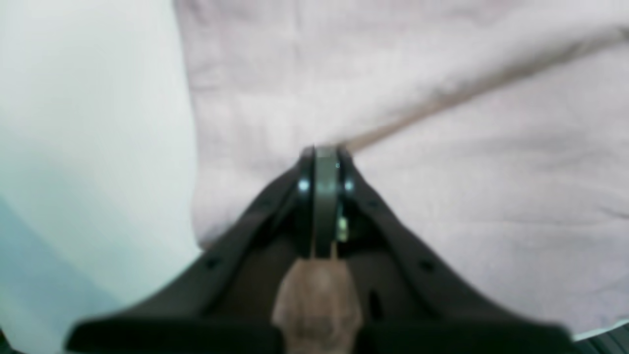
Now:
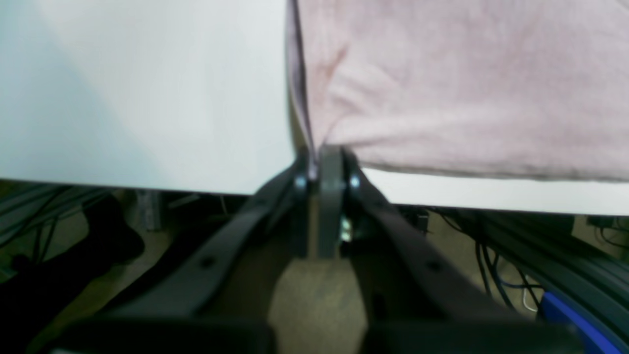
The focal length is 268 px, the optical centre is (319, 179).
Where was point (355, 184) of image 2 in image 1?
on the gripper
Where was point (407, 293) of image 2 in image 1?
on the gripper
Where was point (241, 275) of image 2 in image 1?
on the gripper
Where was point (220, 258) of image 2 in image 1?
on the gripper
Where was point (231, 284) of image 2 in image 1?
on the gripper
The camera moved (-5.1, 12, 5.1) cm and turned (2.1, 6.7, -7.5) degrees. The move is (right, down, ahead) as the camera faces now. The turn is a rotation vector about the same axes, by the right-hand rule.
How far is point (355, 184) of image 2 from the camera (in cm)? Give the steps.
In image 1: it moves with the camera, so can't triangulate
Depth by eye: about 9.5 cm
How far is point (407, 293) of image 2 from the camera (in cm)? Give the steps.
In image 1: it moves with the camera, so can't triangulate
Depth by eye: about 6.3 cm
